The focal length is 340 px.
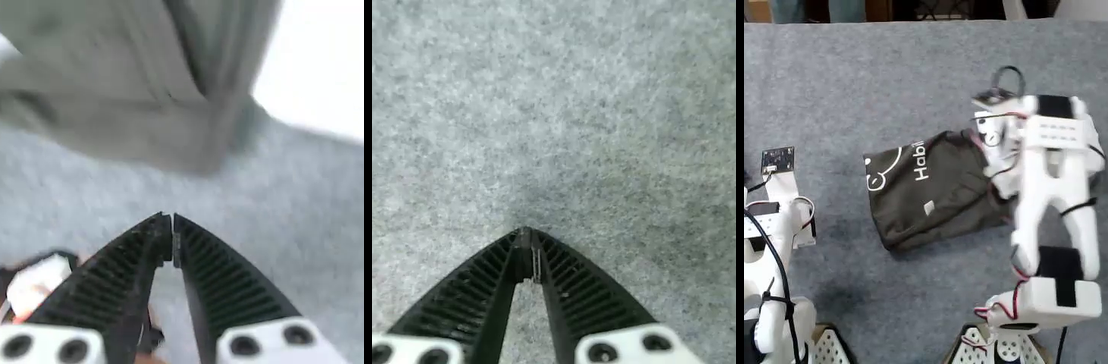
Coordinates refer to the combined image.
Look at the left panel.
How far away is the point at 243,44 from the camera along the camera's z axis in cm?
15.7

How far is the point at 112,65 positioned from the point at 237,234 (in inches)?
5.03

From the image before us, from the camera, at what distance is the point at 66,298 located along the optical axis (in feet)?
0.294

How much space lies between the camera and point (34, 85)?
0.184 meters

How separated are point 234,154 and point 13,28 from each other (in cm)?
12.7

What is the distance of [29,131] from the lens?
0.201 meters

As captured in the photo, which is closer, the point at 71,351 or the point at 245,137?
the point at 71,351

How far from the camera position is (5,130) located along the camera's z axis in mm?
203

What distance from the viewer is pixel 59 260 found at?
0.253 m

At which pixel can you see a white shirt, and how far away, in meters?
(363, 76), 0.136 meters

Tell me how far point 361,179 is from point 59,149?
0.567 ft

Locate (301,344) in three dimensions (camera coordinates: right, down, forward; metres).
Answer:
(0.026, 0.036, 0.076)

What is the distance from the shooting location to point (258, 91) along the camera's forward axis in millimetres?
149

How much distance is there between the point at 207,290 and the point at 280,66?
3.81 inches

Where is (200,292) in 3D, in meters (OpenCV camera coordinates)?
(0.005, 0.031, 0.096)

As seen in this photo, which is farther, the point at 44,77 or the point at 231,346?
the point at 44,77

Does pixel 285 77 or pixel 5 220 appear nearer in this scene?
pixel 285 77

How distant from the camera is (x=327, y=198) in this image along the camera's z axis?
0.199 m
